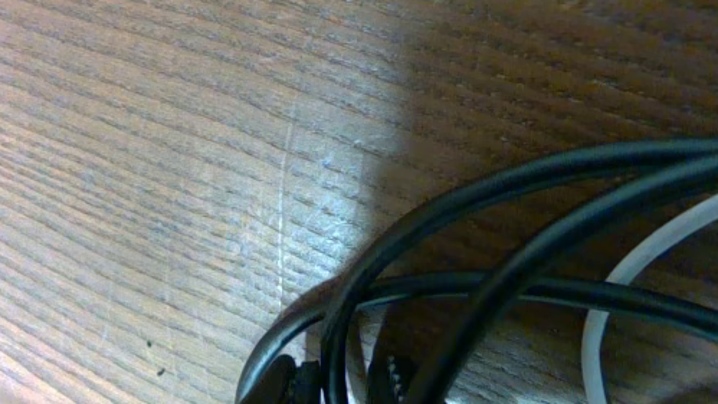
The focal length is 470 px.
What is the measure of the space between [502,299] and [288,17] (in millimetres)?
59

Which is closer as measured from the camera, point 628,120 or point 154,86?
point 628,120

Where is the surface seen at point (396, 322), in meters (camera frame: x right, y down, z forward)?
(0.007, 0.024, 0.092)

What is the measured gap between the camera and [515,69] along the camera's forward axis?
7.2 cm

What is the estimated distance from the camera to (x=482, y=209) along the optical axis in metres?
0.079

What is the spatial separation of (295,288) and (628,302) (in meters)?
0.060

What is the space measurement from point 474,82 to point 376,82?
0.016m

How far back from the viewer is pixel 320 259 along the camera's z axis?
0.092m

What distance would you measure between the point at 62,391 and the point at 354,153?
4.66 inches

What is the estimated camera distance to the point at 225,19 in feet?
0.276

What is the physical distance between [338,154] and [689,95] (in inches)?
2.11

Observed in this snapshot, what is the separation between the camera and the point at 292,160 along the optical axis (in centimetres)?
8.8

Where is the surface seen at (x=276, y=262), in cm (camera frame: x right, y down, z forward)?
(-1.7, 1.3, 9.6)

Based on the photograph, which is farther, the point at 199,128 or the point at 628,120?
the point at 199,128

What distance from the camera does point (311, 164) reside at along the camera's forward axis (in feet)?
0.285

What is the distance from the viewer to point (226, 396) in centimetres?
11.2

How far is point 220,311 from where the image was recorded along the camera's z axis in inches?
4.10

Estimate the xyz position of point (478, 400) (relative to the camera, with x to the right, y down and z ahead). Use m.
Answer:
(0.023, 0.039, 0.091)

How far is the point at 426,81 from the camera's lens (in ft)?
0.252

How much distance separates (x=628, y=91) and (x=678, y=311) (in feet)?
0.114
